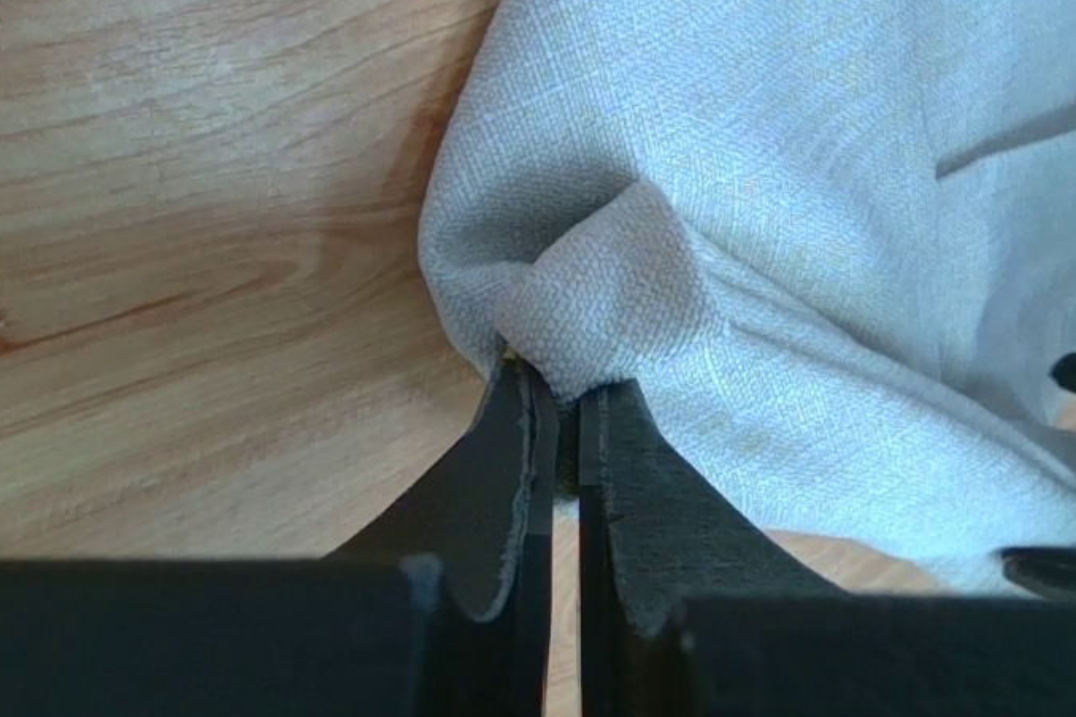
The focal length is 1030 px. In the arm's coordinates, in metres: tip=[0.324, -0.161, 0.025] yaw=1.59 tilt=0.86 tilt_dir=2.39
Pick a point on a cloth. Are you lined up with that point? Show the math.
Cloth: pixel (873, 70)
Where the gripper would land if it went straight down: (496, 333)
Gap right in the picture ≈ 0.082 m
Gap up in the picture ≈ 0.035 m
Picture right, in the arm's axes = (cos(yaw), sin(yaw)) = (cos(1.59), sin(1.59)) = (-0.019, 1.000)
Picture up, in the arm's axes = (-sin(yaw), cos(yaw)) = (-1.000, -0.019)
Move = gap right × picture right + gap up × picture up = 0.082 × (-0.019, 1.000) + 0.035 × (-1.000, -0.019) = (-0.037, 0.081) m
Target = tip + move = (0.324, -0.161) + (-0.037, 0.081) = (0.287, -0.080) m
Distance to move = √((-0.037)² + 0.081²) = 0.089 m
Lined up (within 0.02 m)? 0.089 ≥ 0.02, so no
